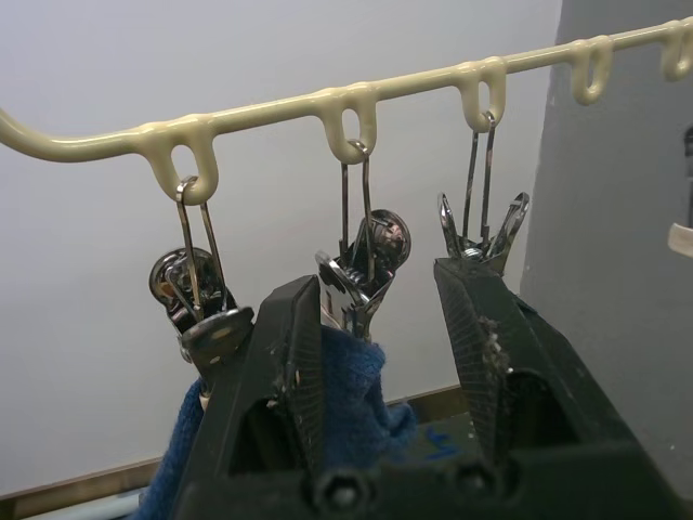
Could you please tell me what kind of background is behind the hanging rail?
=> Behind the rail are plain walls, one pale and one a darker grey on the right.
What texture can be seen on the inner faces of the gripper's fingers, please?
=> Fine ridges
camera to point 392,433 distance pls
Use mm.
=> 114 millimeters.
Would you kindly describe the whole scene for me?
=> A cream plastic rail with loops runs across the view, and three shiny metal clips hang from it. Blue fabric hangs below the clips at the left and centre. The dark fingers of a gripper reach up from the bottom of the photo, in front of plain walls.
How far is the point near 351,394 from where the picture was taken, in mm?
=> 111 millimeters.
